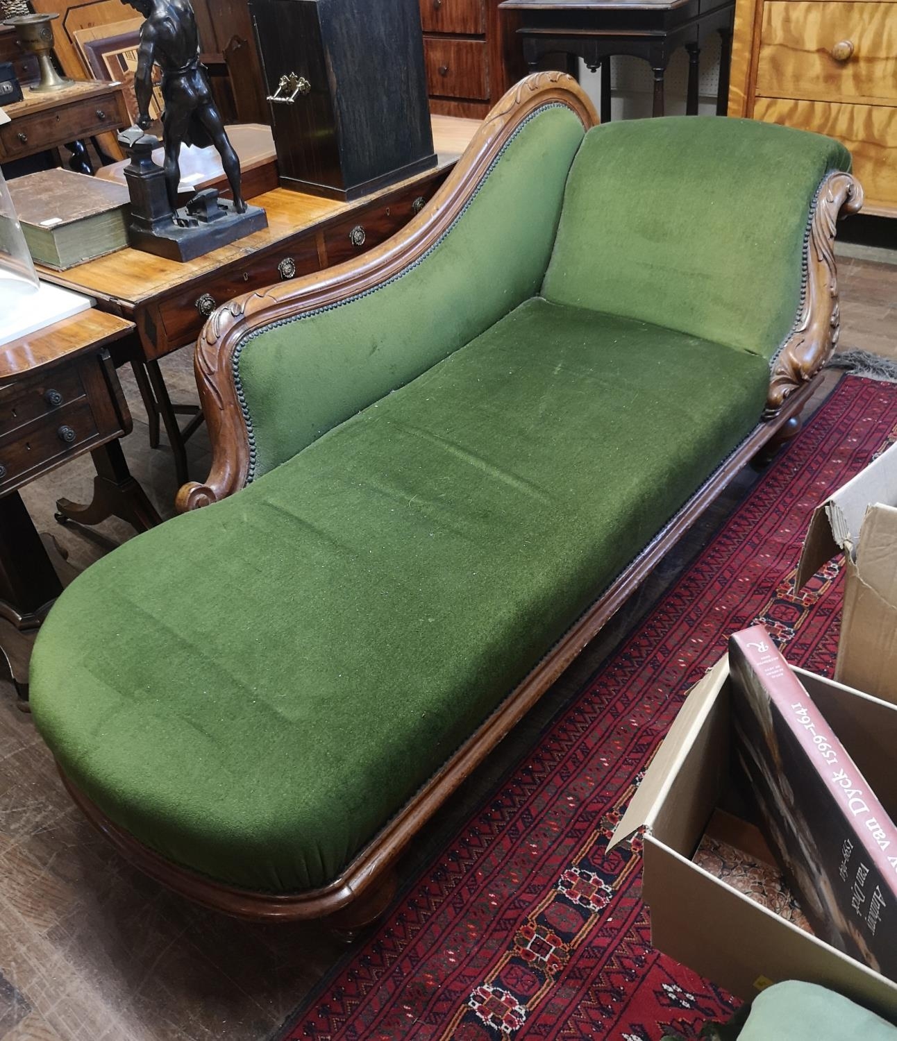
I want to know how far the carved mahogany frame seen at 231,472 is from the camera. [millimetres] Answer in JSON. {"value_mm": 2421}
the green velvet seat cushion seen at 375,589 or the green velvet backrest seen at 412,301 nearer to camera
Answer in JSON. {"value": "green velvet seat cushion"}
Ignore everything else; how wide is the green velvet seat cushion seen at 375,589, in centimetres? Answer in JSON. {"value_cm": 51.0}
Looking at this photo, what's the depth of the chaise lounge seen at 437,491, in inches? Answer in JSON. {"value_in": 92.8}
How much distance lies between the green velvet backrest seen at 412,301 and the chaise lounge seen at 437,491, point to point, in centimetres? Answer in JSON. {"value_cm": 49.4}
